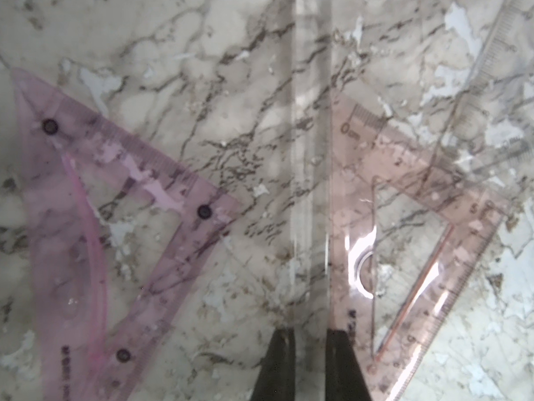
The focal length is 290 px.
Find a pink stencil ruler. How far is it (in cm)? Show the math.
Position in the image: (93, 363)
Edges: (30, 254), (219, 236)
Size in the image = sqrt((219 - 30)^2 + (254 - 236)^2) = 190 px
Actual size ≈ 5.7 cm
Distance = focal length * actual size / size in the image = 290 * 5.7 / 190 = 8.7 cm
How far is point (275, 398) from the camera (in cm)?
6.5
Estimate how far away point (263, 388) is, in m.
0.068
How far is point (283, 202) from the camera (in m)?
0.095
